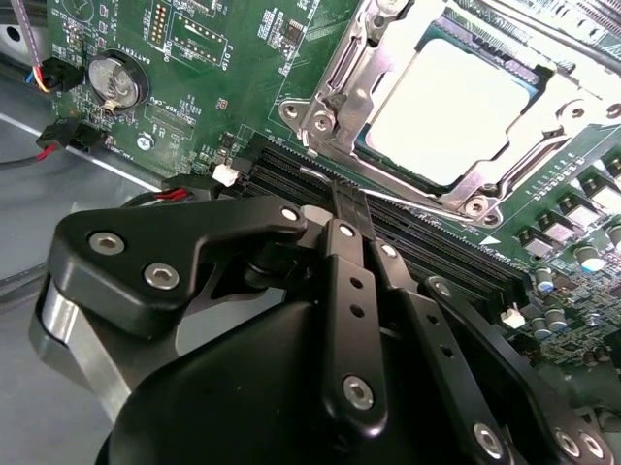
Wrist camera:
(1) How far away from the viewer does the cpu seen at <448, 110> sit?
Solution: 0.127 m.
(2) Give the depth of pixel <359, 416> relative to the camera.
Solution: 0.062 m.
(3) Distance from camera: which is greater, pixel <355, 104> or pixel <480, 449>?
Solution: Pixel <355, 104>.
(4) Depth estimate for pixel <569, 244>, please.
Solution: 0.161 m.
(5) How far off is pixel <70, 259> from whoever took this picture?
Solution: 0.069 m.
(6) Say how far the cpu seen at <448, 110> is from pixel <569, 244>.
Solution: 0.086 m.
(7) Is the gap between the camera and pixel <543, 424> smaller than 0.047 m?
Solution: No.
